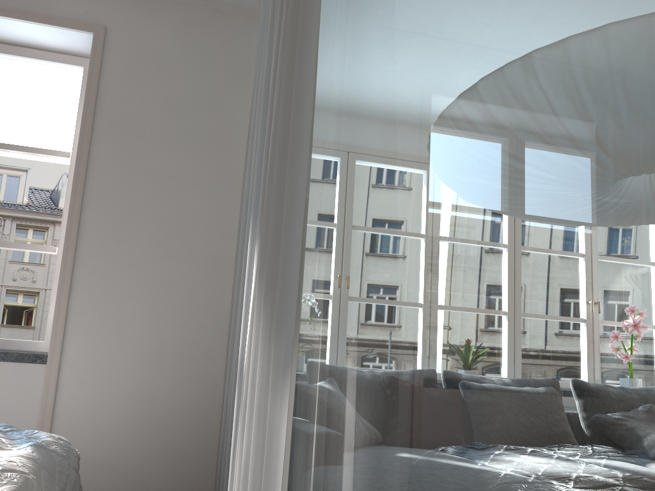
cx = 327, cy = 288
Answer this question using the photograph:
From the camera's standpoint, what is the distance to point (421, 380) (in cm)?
68

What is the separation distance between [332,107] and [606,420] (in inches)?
45.2

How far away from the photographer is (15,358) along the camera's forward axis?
2644 millimetres

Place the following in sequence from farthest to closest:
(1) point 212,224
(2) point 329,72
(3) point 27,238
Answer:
(3) point 27,238, (1) point 212,224, (2) point 329,72

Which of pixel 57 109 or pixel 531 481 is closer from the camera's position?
pixel 531 481

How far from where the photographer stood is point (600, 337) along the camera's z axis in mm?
384

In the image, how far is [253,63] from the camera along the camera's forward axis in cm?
315

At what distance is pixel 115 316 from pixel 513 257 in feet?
8.47

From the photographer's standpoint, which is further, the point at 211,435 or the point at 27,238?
the point at 27,238

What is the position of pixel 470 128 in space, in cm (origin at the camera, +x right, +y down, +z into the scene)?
(16, -17, 61)

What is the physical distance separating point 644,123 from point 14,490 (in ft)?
4.41

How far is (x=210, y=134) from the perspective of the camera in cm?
303

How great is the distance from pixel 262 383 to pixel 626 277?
2.85ft

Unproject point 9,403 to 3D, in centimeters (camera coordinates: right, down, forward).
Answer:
(-147, 53, 262)

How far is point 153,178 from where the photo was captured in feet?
9.60

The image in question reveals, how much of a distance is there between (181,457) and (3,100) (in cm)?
3146

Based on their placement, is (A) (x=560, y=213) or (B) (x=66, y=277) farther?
(B) (x=66, y=277)

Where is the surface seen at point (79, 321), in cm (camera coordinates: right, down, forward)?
(-120, 16, 274)

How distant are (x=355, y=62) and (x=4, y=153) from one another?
32407 mm

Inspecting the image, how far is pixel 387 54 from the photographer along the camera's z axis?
0.95 meters

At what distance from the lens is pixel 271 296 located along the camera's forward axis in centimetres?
118

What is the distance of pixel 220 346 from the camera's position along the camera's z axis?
2872 mm

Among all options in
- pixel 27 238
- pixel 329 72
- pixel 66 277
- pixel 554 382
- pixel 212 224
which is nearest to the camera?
pixel 554 382
